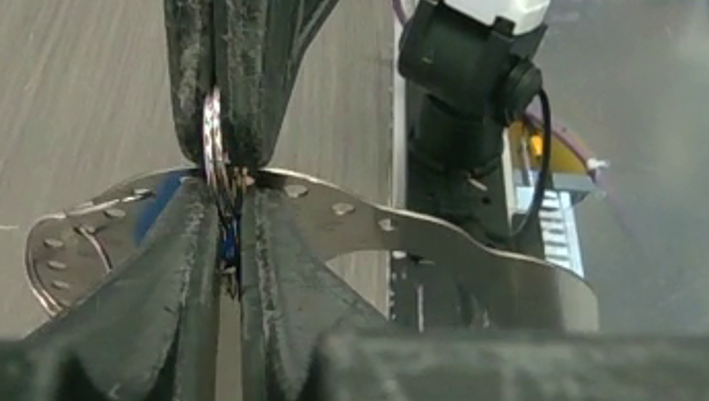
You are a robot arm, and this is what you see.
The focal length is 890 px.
Input: How far is point 471,194 located from point 241,87 (millimeters)? No need to be exact.
Output: 529mm
Input: Please verify whether the lens is less than 400mm from point 471,194. Yes or no?
Output: No
Input: point 693,66 vs point 681,264, which is further away
Output: Point 693,66
Input: What's the length of the vector from point 494,52 to point 366,1 (millimeters)? No need to be exact.
Output: 265mm
Input: Give me the range from the camera to point 494,52. (Unit: millimeters) No need to be exact.
Output: 552mm
Input: is the camera less than 1300mm away from point 366,1
Yes or no?
Output: Yes
Input: From this vantage point, how far off is point 241,87 (millimeters)? No need to be exact.
Output: 131mm
Input: i need the depth for point 633,186
(Unit: millimeters) No need to be exact.
Output: 684mm
